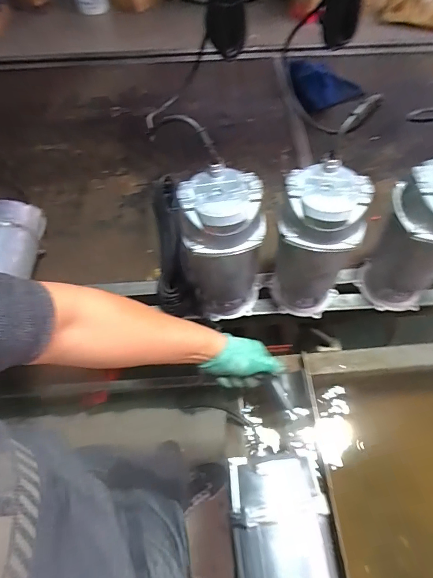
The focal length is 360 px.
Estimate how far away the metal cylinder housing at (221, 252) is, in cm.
64.0
